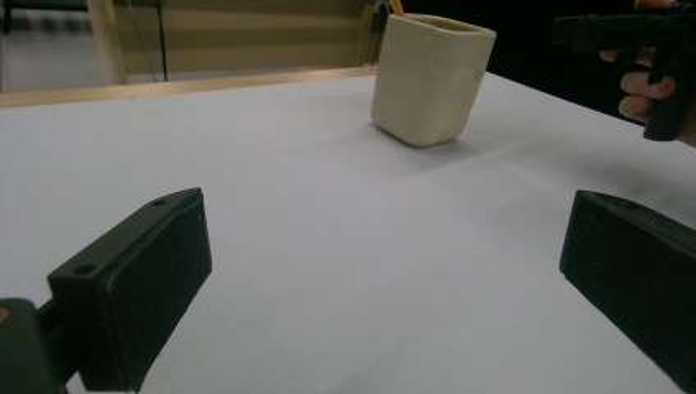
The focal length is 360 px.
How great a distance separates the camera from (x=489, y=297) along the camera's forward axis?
0.206 m

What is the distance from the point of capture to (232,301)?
0.581 ft

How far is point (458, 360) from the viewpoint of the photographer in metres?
0.170

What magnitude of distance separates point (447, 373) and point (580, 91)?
2.339ft

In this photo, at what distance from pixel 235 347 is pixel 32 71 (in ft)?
9.122

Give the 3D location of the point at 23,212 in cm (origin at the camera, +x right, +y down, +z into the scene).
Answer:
(-18.5, 0.9, 20.2)

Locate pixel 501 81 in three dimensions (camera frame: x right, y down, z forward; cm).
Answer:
(26.9, -20.4, 62.2)

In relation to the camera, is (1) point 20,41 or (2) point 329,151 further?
(1) point 20,41

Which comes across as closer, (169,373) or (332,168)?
(169,373)

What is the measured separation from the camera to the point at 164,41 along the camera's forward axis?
4.558 ft

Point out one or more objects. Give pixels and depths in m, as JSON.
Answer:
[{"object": "cup", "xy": [429, 77], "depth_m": 0.309}]

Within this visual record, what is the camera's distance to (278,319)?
17.3cm

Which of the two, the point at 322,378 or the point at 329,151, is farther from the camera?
the point at 329,151

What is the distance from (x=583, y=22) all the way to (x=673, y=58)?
3.41 inches

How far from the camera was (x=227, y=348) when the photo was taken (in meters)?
0.157

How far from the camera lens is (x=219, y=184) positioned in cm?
25.5

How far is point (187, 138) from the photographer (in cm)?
30.3

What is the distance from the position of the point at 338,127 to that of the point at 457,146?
0.125m
